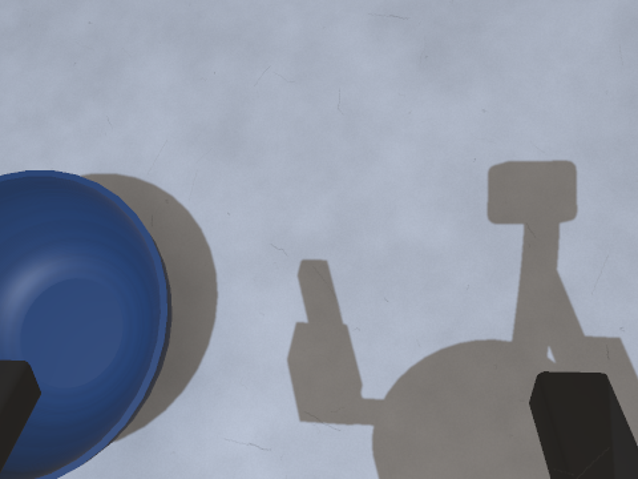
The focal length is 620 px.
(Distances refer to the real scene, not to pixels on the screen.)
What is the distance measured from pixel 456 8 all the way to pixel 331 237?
5.49 inches

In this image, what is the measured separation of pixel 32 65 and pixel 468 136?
9.81 inches

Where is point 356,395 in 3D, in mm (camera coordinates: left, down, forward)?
(-18, 72, 285)

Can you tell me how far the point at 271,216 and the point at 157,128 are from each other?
0.083 metres

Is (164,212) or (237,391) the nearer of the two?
(237,391)

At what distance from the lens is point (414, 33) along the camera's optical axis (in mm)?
326

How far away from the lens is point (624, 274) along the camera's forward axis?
278mm

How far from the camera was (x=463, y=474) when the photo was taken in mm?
269

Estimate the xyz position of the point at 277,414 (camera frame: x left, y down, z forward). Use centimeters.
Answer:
(1.9, 8.1, 28.9)

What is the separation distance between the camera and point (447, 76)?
31.7 cm

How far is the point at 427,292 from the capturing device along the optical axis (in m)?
0.291

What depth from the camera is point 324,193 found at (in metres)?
0.312

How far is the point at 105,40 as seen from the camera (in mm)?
358

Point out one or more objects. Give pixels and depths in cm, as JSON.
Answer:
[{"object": "bowl", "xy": [47, 308], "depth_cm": 31.8}]

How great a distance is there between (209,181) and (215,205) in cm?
1.4

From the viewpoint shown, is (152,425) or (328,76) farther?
(328,76)

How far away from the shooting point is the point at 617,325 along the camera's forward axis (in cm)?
27.3

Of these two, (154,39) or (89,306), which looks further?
(154,39)
